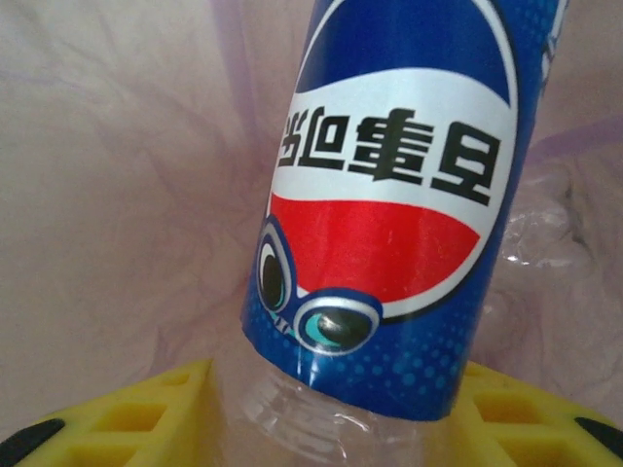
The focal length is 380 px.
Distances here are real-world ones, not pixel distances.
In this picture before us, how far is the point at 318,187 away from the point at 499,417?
0.182 feet

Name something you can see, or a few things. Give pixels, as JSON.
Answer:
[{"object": "bin", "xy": [117, 195]}]

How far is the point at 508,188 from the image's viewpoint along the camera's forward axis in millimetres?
62

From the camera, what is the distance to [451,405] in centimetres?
6.4

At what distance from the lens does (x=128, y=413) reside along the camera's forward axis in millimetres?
71

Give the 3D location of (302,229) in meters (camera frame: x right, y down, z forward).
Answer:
(-0.002, -0.001, 0.064)

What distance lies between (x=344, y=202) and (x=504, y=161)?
2.7cm

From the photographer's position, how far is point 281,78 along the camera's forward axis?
193mm

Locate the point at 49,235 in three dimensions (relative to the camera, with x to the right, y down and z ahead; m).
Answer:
(-0.109, 0.001, 0.155)

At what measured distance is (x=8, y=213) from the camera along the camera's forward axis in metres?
0.144

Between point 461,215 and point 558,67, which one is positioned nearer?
point 461,215

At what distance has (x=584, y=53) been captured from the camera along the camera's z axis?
0.442 feet

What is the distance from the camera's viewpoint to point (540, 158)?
17.4 cm

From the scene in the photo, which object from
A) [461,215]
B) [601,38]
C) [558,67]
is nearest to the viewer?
[461,215]

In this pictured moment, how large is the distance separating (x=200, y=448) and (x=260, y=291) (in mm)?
36

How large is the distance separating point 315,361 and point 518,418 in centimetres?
4.1

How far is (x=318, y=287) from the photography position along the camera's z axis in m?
0.061

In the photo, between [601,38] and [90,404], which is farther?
[601,38]
